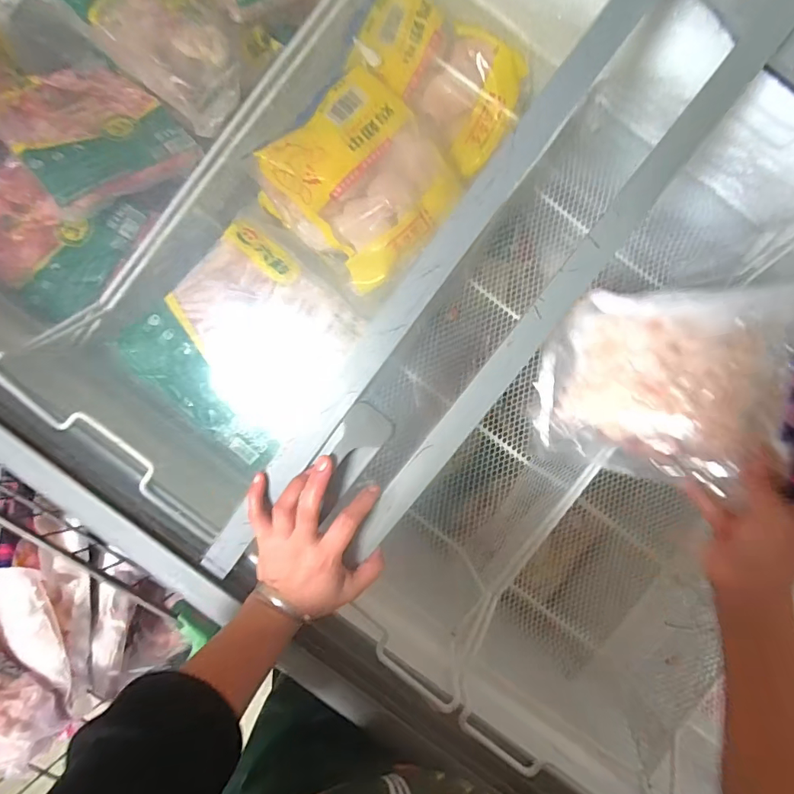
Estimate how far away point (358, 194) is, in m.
0.563
